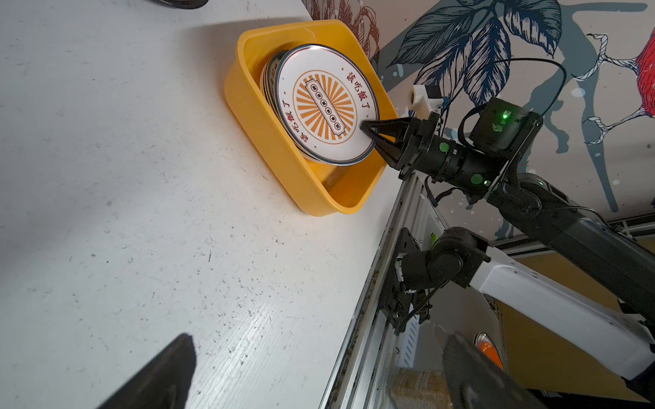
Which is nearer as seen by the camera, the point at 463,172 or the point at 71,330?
the point at 71,330

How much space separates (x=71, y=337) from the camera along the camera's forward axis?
0.589 feet

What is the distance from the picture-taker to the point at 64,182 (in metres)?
0.20

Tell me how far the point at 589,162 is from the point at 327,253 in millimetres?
585

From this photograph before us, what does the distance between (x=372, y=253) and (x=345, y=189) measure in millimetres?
133

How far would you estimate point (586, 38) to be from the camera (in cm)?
45.6

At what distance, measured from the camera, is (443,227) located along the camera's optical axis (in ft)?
2.50

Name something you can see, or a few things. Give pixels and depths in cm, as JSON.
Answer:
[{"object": "white sunburst plate", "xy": [324, 102], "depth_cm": 40.3}]

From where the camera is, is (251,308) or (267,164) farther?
(267,164)

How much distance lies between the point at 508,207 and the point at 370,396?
0.999 feet

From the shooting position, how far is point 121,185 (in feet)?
0.73

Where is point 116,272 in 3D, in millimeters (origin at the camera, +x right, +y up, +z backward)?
(-171, -52, -207)

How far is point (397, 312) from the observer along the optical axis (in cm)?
45.3

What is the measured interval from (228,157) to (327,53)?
0.743 feet

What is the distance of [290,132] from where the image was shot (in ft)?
1.13

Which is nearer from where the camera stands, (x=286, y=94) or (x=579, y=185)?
(x=286, y=94)

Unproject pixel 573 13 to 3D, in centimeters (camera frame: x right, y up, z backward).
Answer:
(41.7, 30.3, -44.6)

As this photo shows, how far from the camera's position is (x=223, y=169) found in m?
0.30
